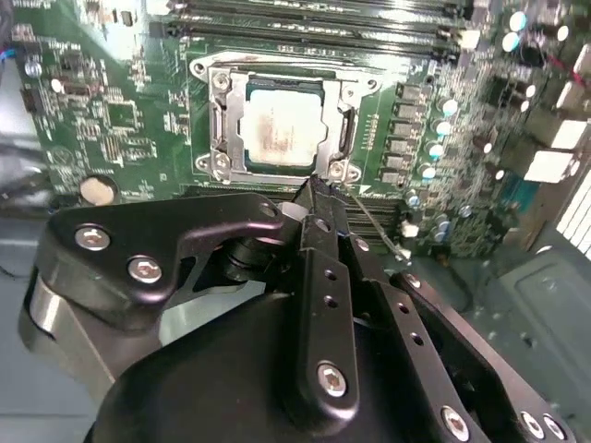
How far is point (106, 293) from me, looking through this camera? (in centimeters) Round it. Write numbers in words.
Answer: Six centimetres
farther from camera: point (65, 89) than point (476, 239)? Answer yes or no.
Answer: No
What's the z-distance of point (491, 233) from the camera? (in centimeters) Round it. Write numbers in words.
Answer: Twenty-five centimetres
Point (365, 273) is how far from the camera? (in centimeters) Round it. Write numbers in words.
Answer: Eleven centimetres
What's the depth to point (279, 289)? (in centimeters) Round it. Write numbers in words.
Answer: Ten centimetres
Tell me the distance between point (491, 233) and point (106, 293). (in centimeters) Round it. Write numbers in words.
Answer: Twenty-five centimetres
